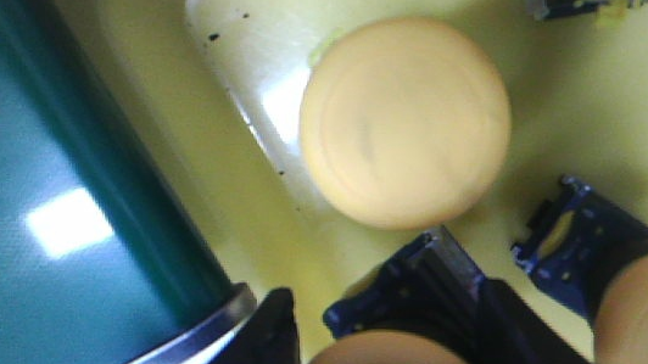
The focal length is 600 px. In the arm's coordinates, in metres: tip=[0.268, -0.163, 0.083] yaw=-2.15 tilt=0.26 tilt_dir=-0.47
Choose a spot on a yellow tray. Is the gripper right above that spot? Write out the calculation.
Yellow tray: pixel (204, 5)
Where the gripper would land: (397, 333)
Error right in the picture ≈ -0.056 m
Error up in the picture ≈ 0.075 m
Picture right, in the arm's axes = (cos(yaw), sin(yaw)) = (cos(-2.15), sin(-2.15)) = (-0.547, -0.837)
Picture up, in the arm's axes = (-sin(yaw), cos(yaw)) = (0.837, -0.547)
Move = error right · picture right + error up · picture up = -0.056 · (-0.547, -0.837) + 0.075 · (0.837, -0.547) = (0.093, 0.006) m
Goal = tip + move = (0.268, -0.163) + (0.093, 0.006) = (0.361, -0.157) m
Length of the move = √(0.093² + 0.006²) = 0.093 m
Lined up (within 0.02 m)? 0.093 ≥ 0.02, so no
